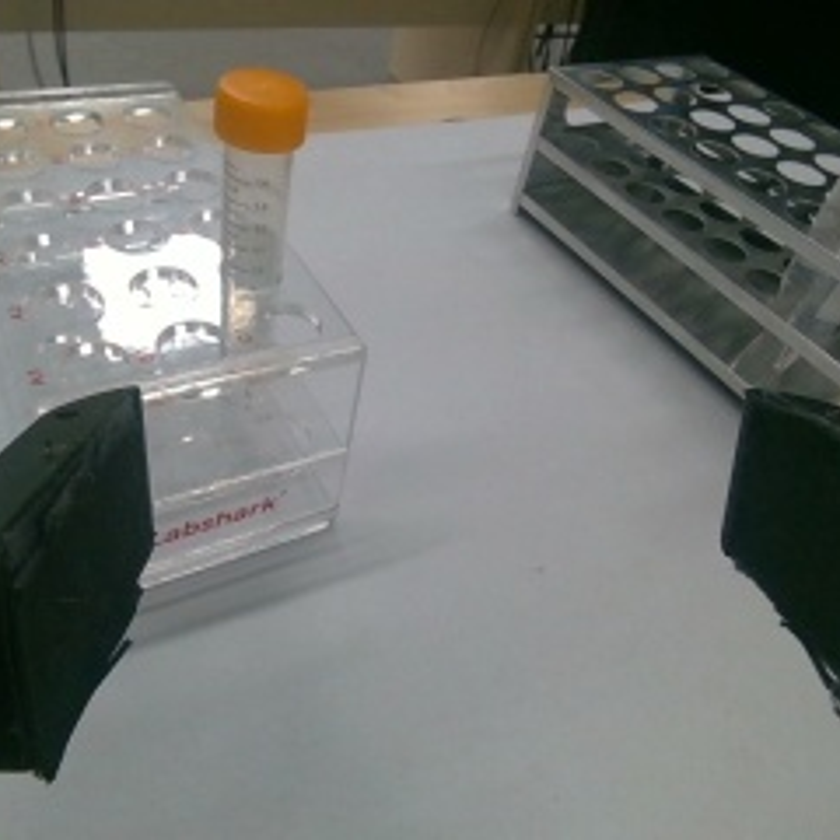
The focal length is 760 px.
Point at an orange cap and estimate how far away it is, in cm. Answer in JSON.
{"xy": [260, 96], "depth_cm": 16.6}
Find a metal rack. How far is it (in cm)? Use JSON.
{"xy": [684, 166], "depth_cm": 29.5}
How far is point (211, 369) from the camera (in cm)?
17.4
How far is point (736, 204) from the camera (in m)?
0.277
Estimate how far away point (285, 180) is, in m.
0.178
